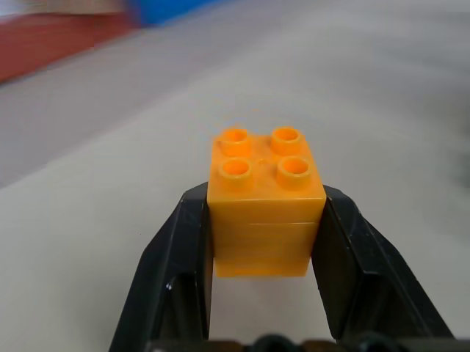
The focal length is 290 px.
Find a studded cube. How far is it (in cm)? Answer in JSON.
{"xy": [266, 199], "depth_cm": 7.5}
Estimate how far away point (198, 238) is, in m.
0.065
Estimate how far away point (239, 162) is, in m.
0.081
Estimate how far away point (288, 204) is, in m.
0.076
